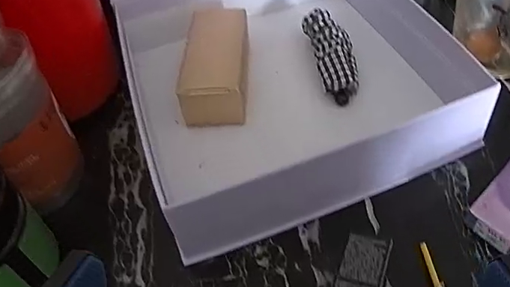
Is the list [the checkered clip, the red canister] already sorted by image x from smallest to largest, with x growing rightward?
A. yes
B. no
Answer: B
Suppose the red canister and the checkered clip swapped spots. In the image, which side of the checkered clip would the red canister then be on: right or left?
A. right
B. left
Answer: A
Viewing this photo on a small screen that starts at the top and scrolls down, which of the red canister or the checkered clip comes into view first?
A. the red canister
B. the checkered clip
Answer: A
